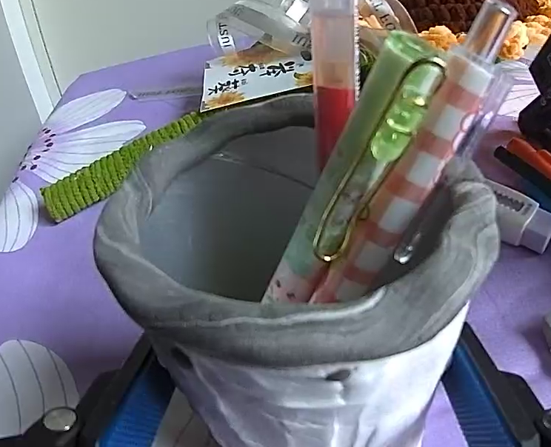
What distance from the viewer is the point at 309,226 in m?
0.086

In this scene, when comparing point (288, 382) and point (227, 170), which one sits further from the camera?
point (227, 170)

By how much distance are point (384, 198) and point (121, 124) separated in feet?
0.993

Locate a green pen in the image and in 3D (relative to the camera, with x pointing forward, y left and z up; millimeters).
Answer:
(372, 158), at (74, -16, 11)

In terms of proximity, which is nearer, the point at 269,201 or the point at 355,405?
the point at 355,405

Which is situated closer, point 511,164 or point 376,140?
point 376,140

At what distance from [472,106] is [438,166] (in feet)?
0.039

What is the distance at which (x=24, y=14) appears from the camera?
55.1cm

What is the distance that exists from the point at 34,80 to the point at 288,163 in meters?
0.643

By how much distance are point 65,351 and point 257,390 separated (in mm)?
144

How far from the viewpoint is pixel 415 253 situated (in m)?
0.084

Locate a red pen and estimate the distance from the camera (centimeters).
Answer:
(334, 26), 8.0 centimeters

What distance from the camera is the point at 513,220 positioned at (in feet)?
0.597

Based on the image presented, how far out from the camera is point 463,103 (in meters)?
0.067

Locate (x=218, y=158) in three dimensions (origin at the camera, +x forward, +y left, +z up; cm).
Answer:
(10.1, 1.3, 1.5)

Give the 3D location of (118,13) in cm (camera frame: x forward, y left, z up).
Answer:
(59.1, 23.6, 30.5)

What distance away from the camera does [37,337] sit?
0.183m

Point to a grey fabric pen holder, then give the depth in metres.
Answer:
(298, 359), 0.057 metres

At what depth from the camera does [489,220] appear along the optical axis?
0.068 meters

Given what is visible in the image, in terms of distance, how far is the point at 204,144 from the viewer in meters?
0.098

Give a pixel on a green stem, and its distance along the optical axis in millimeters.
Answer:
(112, 172), 254 millimeters

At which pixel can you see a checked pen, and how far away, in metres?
(424,152), 0.072 metres
